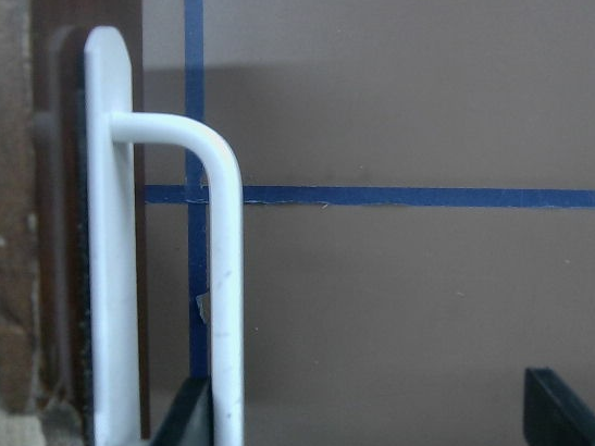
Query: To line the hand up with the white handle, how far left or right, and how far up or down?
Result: 6.1 centimetres left; 7.9 centimetres up
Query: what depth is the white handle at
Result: ~11.5 centimetres
